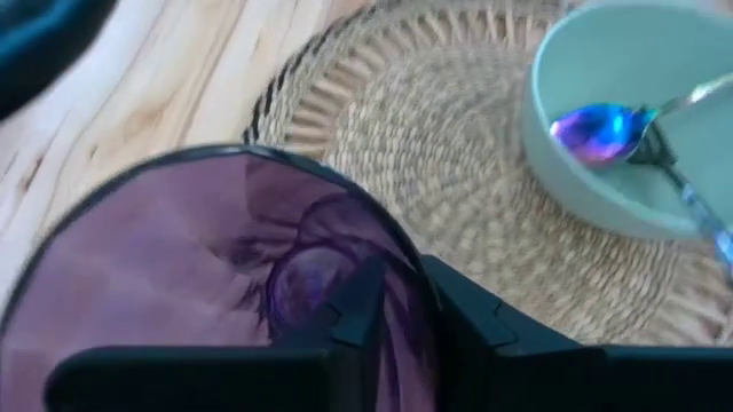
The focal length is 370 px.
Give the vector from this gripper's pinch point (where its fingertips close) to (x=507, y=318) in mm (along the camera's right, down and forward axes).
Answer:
(15, 1, -42)

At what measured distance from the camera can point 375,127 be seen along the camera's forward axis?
27.8 centimetres

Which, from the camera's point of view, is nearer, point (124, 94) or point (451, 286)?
point (451, 286)

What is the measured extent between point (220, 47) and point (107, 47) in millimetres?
101

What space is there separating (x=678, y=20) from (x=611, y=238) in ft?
0.449

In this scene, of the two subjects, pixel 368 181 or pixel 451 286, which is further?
pixel 368 181

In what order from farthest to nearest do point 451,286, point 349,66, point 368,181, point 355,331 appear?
point 349,66
point 368,181
point 451,286
point 355,331

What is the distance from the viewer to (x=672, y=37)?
0.222 metres

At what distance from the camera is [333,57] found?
29.9cm

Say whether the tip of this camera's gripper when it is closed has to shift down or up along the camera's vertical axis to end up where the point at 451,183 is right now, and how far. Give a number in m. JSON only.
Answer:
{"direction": "up", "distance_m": 0.037}

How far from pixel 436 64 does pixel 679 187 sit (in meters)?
0.186

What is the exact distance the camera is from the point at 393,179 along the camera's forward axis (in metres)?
0.263

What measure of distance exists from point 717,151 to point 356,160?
0.224 metres

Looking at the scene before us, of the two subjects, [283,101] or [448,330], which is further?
[283,101]

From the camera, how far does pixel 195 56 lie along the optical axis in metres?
0.314

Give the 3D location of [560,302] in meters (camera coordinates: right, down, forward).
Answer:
(0.121, 0.059, 0.232)

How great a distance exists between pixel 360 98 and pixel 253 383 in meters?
0.271

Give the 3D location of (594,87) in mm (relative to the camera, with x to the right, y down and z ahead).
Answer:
(151, -82, 245)

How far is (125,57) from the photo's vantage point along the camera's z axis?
31.6 cm

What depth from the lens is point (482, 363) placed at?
0.061m

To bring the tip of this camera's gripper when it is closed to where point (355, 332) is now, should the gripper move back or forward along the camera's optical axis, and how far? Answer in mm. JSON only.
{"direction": "back", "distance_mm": 47}

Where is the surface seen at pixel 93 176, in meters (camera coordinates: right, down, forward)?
(-0.207, -0.025, 0.275)

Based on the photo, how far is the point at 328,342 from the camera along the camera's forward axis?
5.9 cm

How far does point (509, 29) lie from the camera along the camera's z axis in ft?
1.026

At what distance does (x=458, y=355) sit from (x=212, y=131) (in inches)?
10.69

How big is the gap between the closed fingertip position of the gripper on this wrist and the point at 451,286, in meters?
0.028

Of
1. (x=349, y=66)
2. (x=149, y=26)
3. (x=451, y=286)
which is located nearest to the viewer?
(x=451, y=286)
